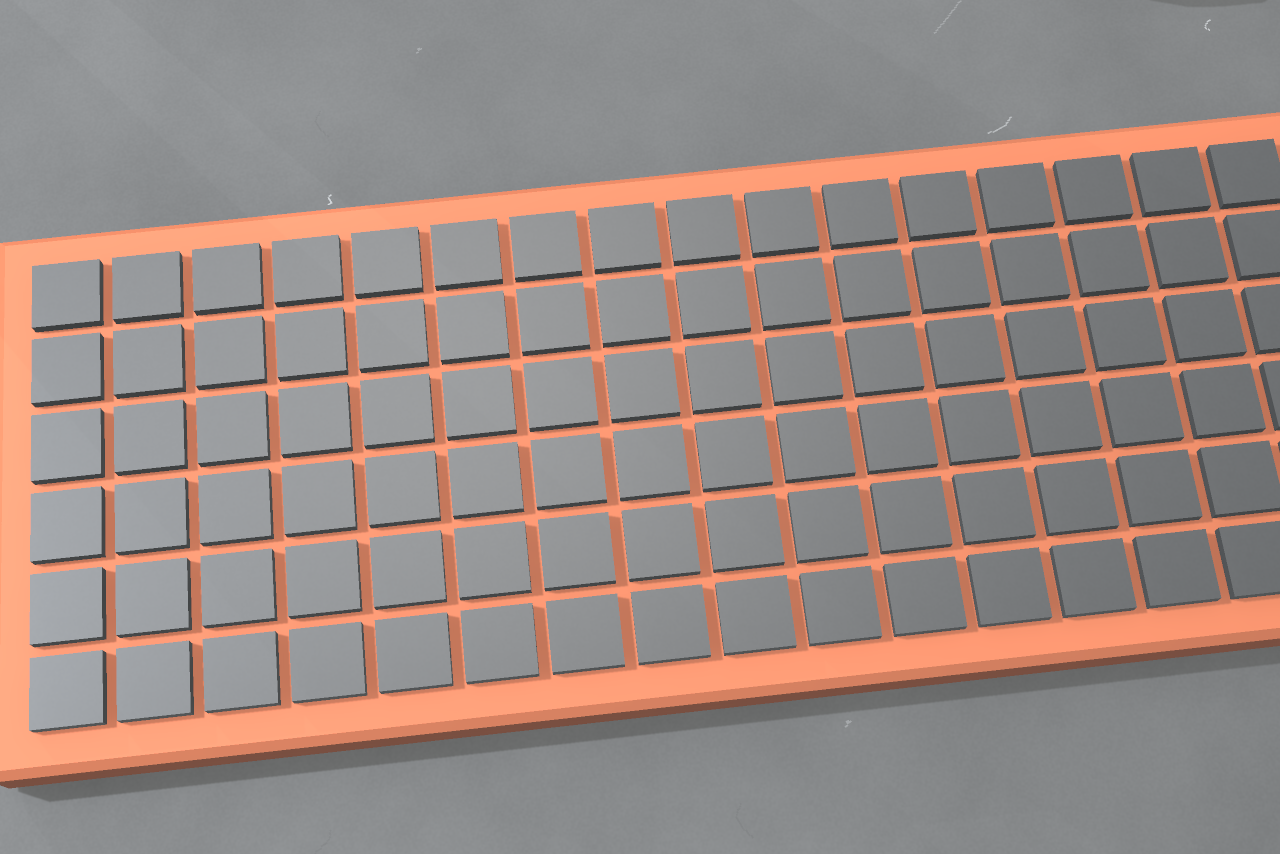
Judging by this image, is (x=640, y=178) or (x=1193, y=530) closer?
(x=1193, y=530)

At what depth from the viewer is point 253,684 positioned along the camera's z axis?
374 mm

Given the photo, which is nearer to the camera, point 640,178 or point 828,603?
point 828,603

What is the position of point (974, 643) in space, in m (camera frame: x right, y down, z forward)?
(0.074, 0.048, 0.379)

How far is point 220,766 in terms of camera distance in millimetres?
385

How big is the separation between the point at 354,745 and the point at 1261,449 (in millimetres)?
216

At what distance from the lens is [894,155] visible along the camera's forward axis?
0.42 m

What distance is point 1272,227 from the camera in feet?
1.34

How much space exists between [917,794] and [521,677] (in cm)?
9.2

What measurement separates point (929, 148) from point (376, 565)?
169 millimetres

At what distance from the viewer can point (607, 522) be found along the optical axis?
1.264 feet

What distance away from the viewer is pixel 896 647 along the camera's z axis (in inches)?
14.90

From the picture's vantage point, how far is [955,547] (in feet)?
1.27

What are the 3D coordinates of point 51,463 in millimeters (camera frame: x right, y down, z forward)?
(-134, 8, 391)

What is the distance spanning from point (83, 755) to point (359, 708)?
6.0cm

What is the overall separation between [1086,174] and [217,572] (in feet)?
0.74

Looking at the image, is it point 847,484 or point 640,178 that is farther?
point 640,178

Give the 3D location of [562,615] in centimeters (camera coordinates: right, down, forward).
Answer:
(-1.7, 4.2, 37.8)

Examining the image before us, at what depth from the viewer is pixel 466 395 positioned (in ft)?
1.30

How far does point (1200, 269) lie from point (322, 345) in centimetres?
20.8

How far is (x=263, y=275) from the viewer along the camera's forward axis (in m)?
0.41
